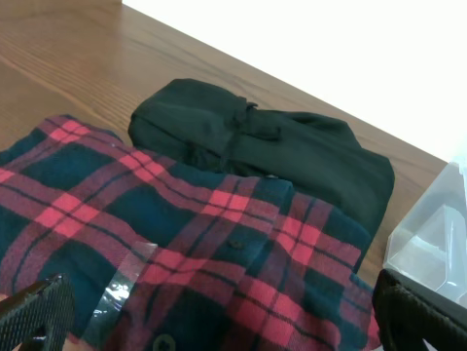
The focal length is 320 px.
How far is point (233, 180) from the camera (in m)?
0.26
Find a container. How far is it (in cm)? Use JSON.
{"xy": [455, 249], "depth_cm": 19.5}
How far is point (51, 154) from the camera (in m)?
0.25
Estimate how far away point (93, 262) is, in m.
0.17
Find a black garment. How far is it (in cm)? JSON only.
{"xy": [197, 123], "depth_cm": 31.7}
